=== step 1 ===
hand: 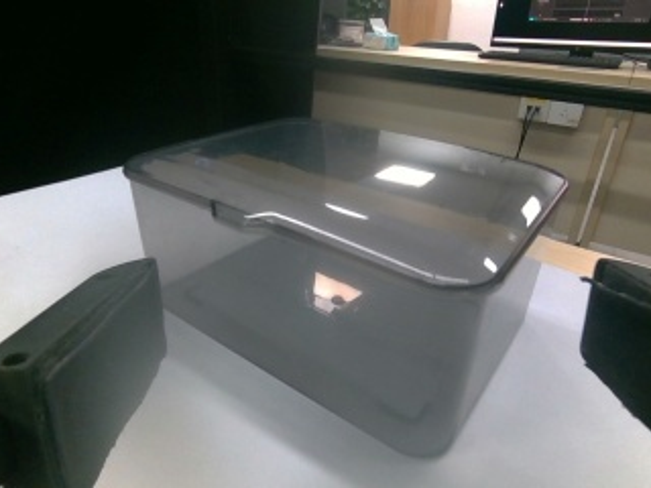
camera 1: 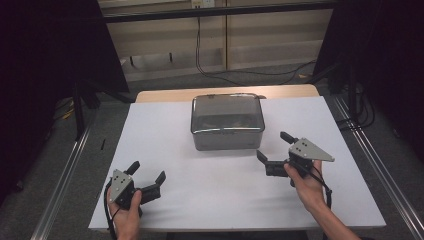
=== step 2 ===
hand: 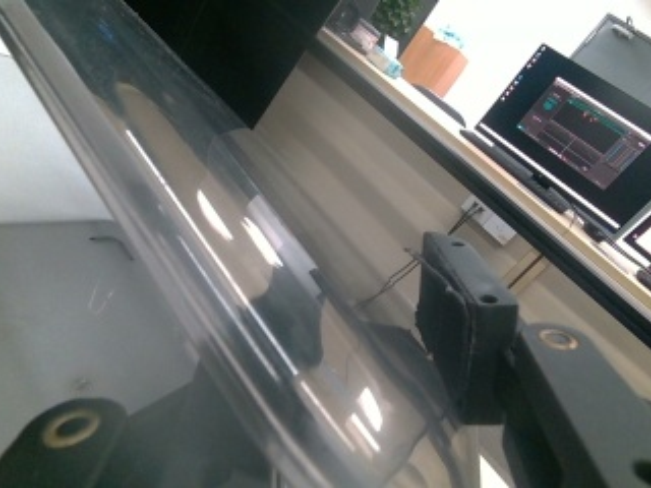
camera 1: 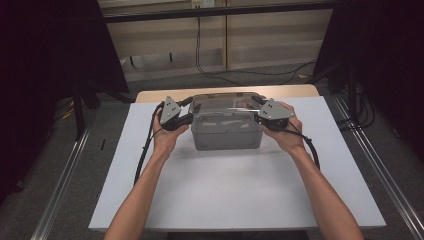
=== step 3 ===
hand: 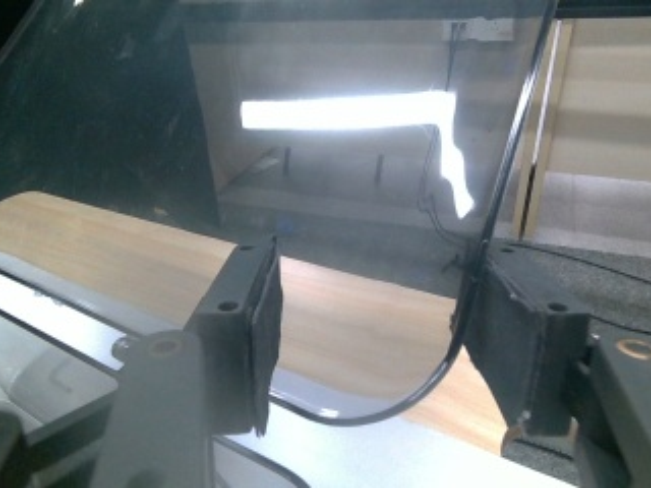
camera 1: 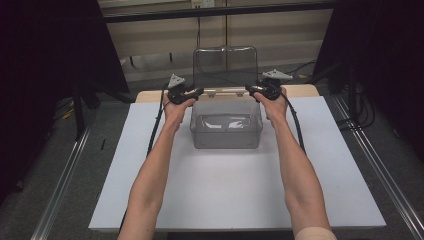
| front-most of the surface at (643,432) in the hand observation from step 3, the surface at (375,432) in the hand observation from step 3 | surface at (643,432) in the hand observation from step 3 |
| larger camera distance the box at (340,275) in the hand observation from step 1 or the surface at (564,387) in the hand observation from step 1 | surface at (564,387) in the hand observation from step 1 |
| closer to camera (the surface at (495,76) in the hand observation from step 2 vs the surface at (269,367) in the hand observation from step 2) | surface at (269,367) in the hand observation from step 2 |
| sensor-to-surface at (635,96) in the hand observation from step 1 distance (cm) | 87.9 |
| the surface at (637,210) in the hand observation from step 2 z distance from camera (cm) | 136.2 |
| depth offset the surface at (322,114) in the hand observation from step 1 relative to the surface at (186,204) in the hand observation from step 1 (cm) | 148.6 |
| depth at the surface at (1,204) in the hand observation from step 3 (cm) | 21.2 |
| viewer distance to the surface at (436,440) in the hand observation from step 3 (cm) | 18.5 |
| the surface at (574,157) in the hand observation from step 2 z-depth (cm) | 145.9 |
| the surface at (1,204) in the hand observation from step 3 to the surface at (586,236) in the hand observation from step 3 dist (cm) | 149.3 |
